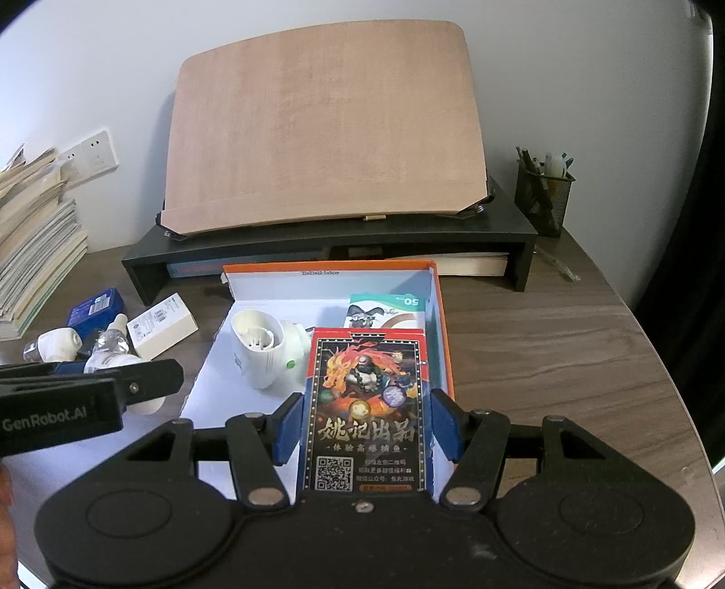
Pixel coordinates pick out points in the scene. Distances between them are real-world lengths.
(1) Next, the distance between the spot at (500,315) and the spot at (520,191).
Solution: Somewhere around 25.2 centimetres.
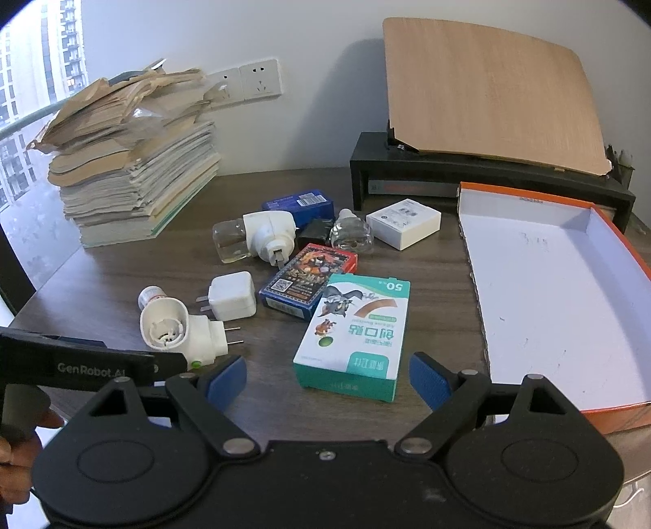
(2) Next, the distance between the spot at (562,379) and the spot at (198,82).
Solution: Somewhere around 72.8 centimetres.
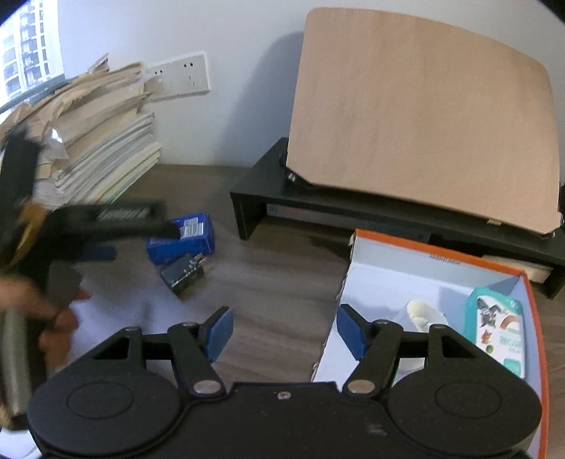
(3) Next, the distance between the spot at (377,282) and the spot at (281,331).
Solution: Somewhere around 12.2 centimetres.
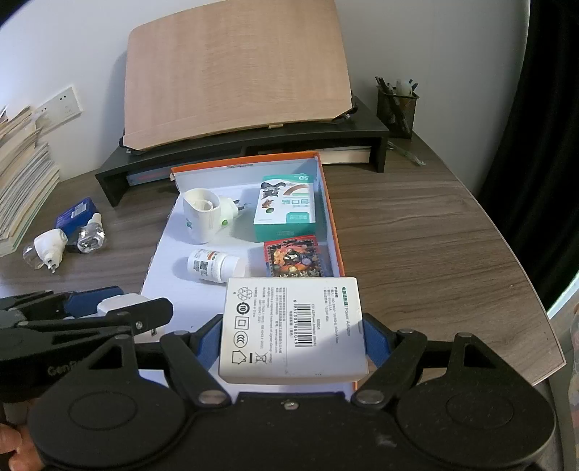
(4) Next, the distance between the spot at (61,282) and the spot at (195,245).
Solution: Somewhere around 25.0 centimetres.
